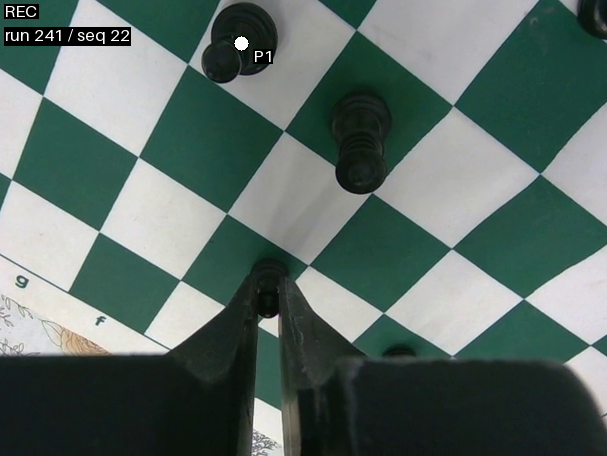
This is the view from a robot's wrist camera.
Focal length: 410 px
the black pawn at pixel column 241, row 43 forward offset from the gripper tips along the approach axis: 23mm.
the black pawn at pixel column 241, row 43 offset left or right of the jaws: 7mm to the left.
